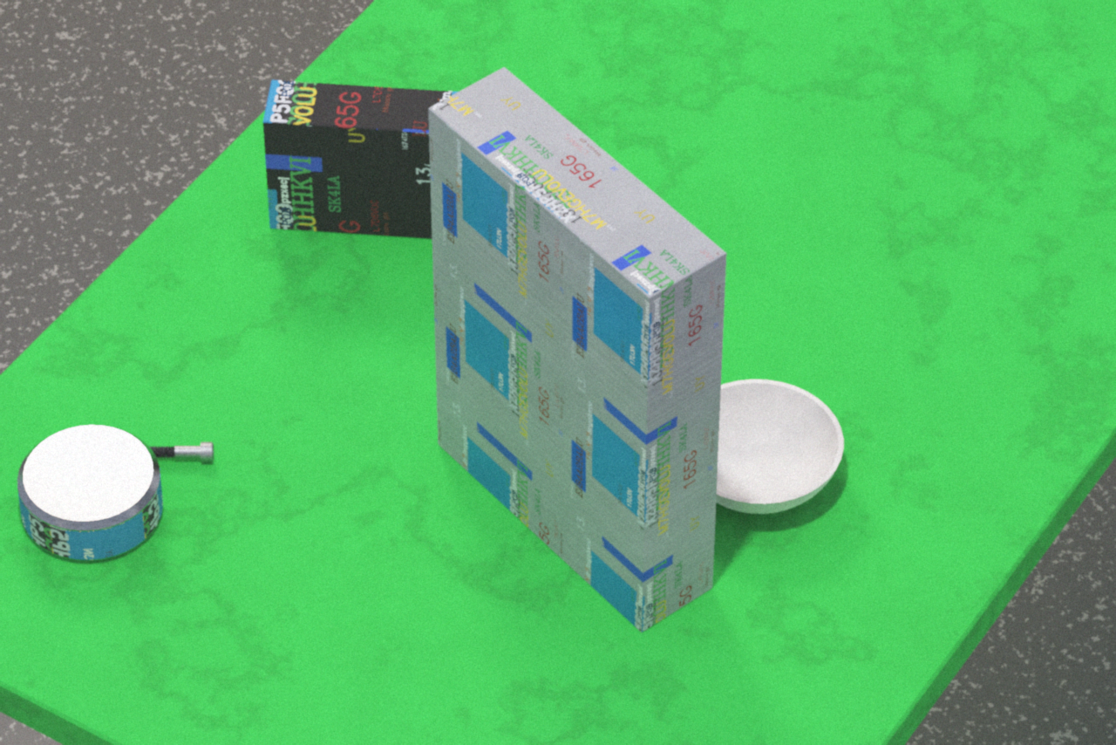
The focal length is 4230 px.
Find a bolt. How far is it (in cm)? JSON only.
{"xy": [187, 451], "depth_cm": 256.3}
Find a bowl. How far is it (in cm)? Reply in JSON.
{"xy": [773, 446], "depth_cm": 257.4}
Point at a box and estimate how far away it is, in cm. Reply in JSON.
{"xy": [576, 345], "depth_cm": 236.9}
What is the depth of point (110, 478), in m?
2.51
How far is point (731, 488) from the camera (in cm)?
254.9
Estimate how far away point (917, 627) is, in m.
2.48
